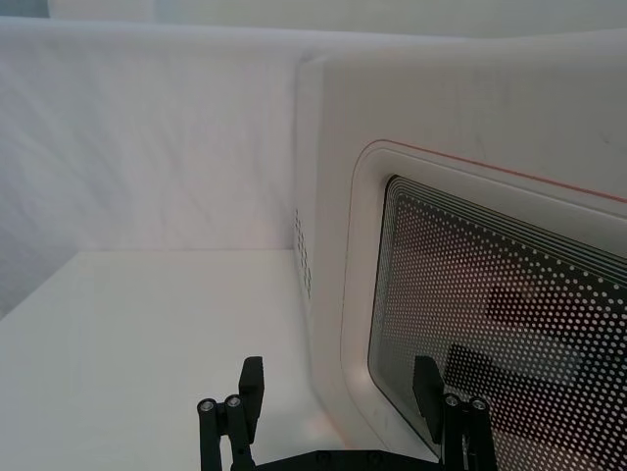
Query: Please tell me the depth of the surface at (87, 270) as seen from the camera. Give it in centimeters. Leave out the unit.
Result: 48.8
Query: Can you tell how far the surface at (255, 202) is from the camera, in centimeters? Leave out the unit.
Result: 54.4
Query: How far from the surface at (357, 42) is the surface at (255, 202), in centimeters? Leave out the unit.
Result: 24.5
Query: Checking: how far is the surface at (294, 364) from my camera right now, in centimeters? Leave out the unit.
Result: 35.3
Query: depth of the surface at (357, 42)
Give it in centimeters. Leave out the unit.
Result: 48.2
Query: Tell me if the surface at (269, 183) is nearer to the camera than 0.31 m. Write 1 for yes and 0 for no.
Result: 0
